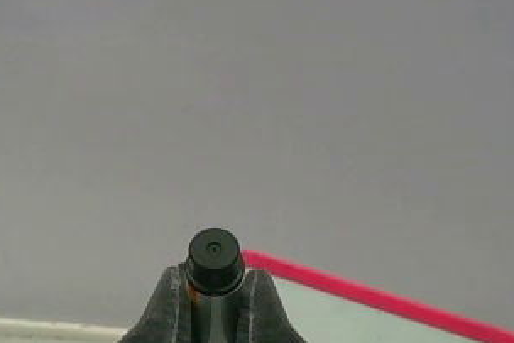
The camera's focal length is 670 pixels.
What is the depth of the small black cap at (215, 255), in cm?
12.2
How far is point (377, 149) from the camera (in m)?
0.448
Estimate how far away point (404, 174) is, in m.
0.457
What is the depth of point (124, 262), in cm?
51.4
